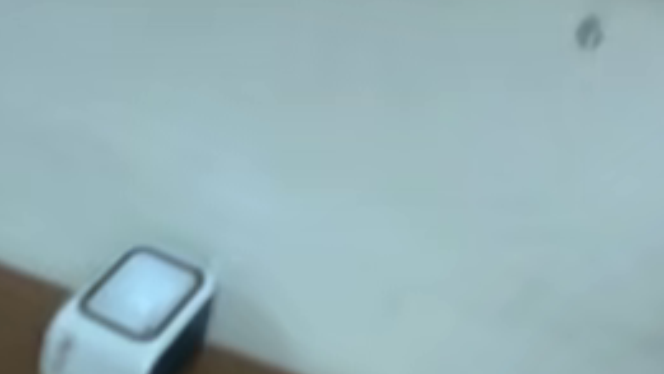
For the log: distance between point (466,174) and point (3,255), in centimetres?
Looks like 44.2 centimetres.
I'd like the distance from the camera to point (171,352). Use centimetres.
60.8 centimetres from the camera.
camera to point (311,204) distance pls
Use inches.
It's 25.5 inches away.
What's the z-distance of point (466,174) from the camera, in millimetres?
The camera is 602 millimetres from point (466,174).
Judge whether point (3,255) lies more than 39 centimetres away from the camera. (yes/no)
Yes
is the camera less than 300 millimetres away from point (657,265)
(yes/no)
No
